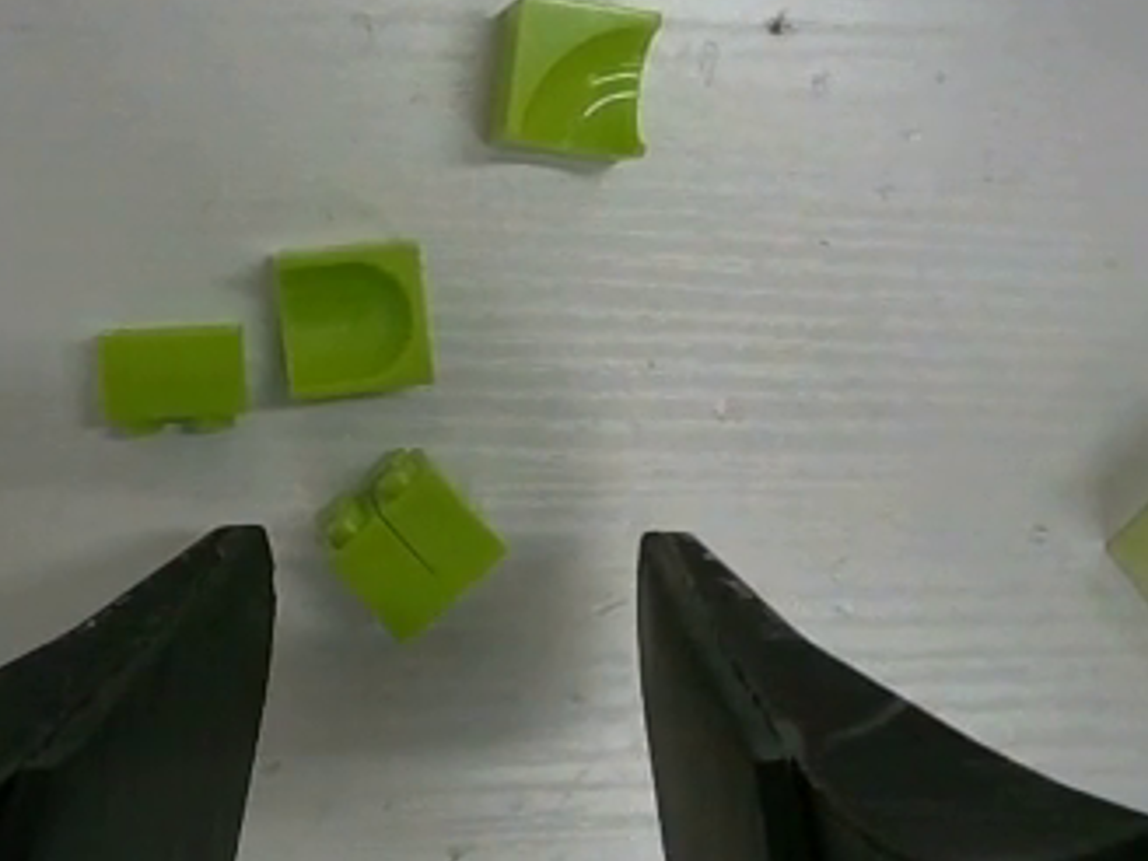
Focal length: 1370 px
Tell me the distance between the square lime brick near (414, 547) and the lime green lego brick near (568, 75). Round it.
5 cm
